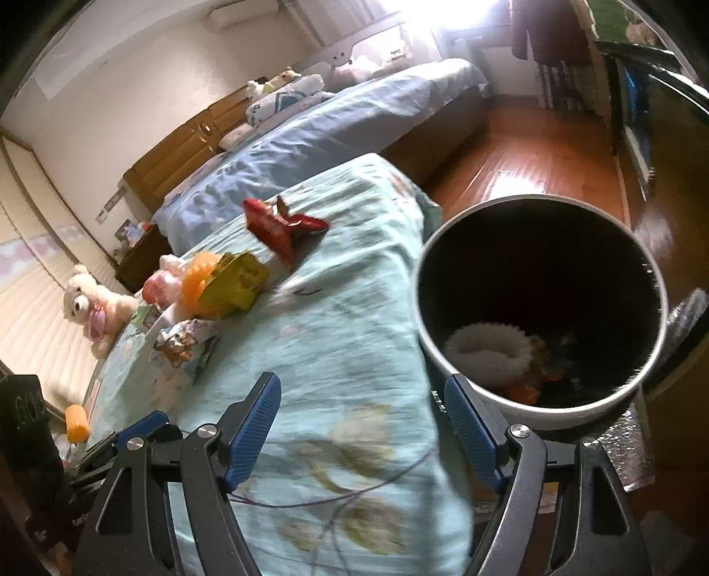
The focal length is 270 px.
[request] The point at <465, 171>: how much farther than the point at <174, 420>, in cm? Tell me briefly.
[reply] Just about 94 cm.
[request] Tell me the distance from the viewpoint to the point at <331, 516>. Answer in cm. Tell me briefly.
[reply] Around 10 cm.
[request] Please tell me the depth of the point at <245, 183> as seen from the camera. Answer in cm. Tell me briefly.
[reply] Close to 59 cm.
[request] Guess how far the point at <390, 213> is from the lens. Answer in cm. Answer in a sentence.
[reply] That's 25 cm.
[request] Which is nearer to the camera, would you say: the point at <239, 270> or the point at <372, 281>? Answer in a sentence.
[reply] That's the point at <372, 281>.
